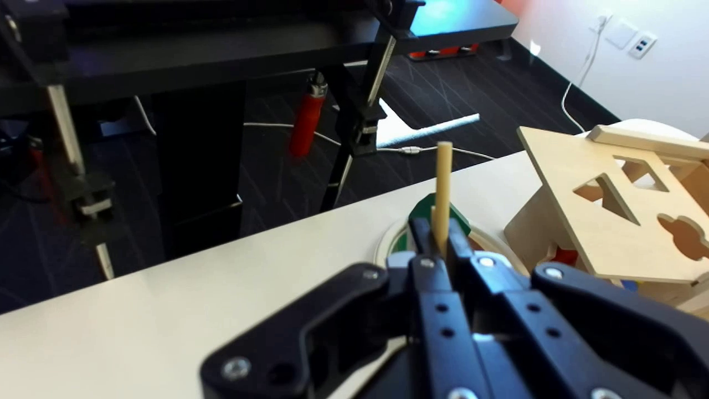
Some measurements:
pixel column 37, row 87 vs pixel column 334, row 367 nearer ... pixel column 334, row 367
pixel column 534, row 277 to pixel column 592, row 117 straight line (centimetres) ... 279.3
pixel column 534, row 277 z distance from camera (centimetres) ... 12.1
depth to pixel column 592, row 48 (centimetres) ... 242.4
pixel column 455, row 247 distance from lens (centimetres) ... 14.1
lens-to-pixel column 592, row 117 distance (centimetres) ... 249.0
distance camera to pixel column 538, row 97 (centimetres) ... 246.7
